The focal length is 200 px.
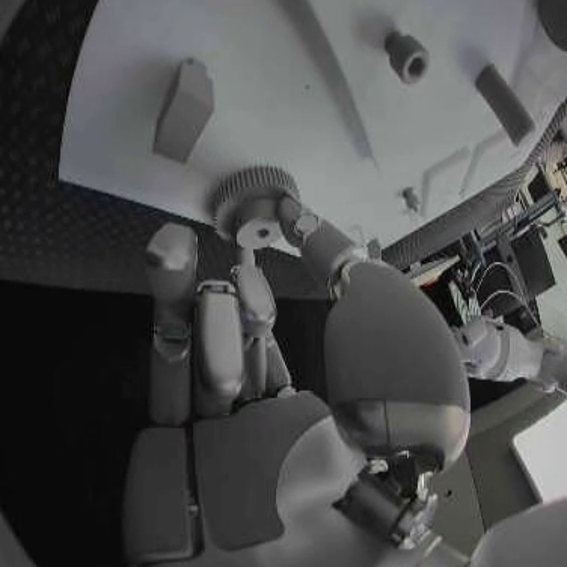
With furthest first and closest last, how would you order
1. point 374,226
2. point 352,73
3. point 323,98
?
point 374,226 → point 323,98 → point 352,73

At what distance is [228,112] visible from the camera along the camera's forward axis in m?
0.076

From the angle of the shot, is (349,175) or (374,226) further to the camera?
(374,226)

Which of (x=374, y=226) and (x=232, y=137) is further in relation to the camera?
(x=374, y=226)

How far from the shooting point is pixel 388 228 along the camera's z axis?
0.255m

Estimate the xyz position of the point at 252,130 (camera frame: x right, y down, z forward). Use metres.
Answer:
(-0.016, -0.059, 0.088)

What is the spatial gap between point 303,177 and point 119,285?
19.4 cm

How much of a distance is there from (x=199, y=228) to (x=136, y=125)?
0.086m

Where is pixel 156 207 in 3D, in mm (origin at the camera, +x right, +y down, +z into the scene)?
(-83, -39, 115)

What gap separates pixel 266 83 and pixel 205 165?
47 millimetres

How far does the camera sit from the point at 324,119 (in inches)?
3.62

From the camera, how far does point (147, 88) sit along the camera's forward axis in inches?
2.10

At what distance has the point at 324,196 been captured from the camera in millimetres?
155

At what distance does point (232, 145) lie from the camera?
0.092 metres

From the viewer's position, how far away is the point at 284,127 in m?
0.091

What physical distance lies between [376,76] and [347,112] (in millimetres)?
29

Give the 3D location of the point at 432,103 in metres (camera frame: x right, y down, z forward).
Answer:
(0.080, -0.079, 0.075)

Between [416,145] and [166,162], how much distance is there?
0.152 m

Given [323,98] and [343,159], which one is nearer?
[323,98]

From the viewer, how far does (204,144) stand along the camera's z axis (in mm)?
86

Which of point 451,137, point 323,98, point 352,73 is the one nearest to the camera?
point 352,73

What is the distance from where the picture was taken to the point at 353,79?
62 millimetres

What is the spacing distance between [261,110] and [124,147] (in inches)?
2.56
